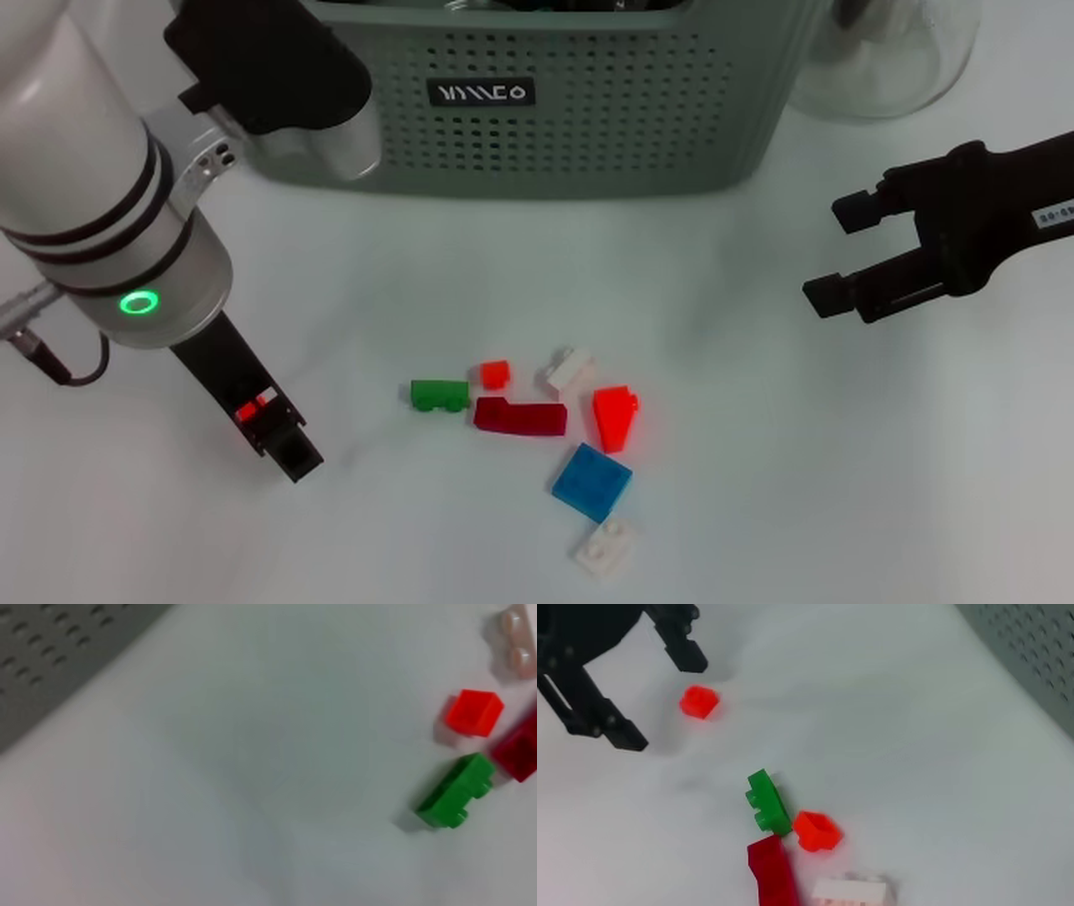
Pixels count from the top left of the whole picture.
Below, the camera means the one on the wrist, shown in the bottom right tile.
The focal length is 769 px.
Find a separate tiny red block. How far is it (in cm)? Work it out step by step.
Location: (699, 702)
Edge pixels: (682, 697), (716, 708)
Span in pixels = sqrt((716 - 682)^2 + (708 - 697)^2) = 36 px
True span ≈ 1.9 cm
Distance from the camera = focal length * true span / span in pixels = 769 * 1.9 / 36 = 40.6 cm
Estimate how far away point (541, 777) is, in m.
0.438
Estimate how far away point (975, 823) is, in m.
0.330
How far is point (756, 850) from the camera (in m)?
0.341
